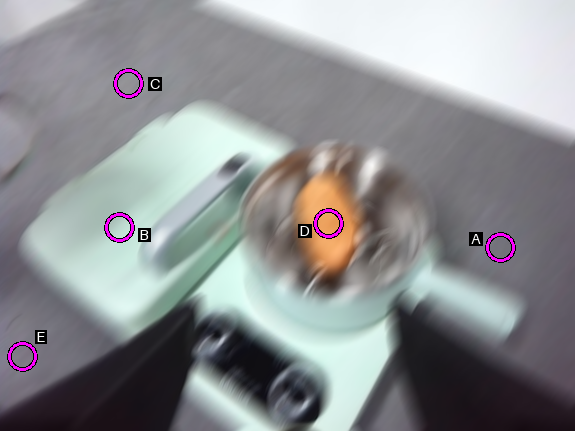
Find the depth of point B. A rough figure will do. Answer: 39 cm
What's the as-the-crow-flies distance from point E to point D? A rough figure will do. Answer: 34 cm
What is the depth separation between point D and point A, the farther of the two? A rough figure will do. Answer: 15 cm
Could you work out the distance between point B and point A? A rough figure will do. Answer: 42 cm
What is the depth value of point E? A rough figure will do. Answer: 41 cm
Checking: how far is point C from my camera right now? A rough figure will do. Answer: 67 cm
